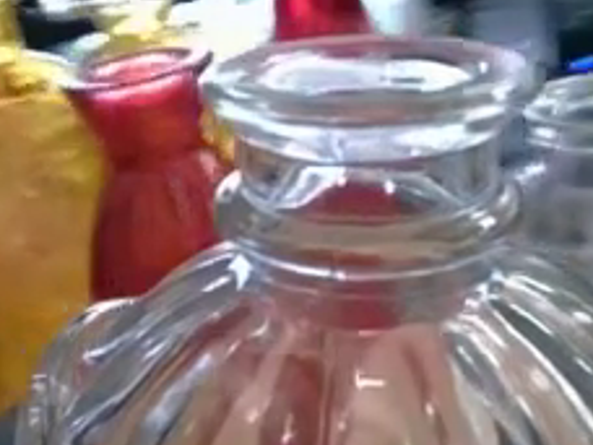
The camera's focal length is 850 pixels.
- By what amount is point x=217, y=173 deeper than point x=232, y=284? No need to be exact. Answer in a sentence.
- Along the optical axis, point x=217, y=173 lies beyond point x=232, y=284 by 138 mm.
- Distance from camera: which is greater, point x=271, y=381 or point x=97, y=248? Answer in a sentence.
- When point x=271, y=381 and point x=97, y=248 are compared by camera distance, the farther is point x=97, y=248.
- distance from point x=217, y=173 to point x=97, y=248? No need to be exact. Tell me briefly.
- The distance of point x=217, y=173 from point x=97, y=248 is about 36 mm.
